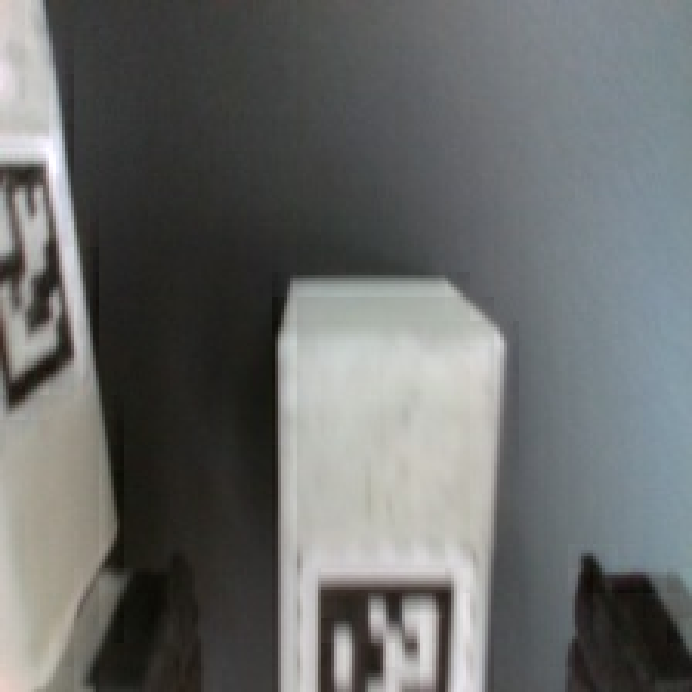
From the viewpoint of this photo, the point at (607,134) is 9.6 cm away.
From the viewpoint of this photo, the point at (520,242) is 9.7 cm away.
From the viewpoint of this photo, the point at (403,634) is 7.3 cm away.
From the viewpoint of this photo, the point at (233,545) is 10.1 cm away.
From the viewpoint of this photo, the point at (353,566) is 7.1 cm away.
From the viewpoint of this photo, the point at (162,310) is 9.4 cm away.
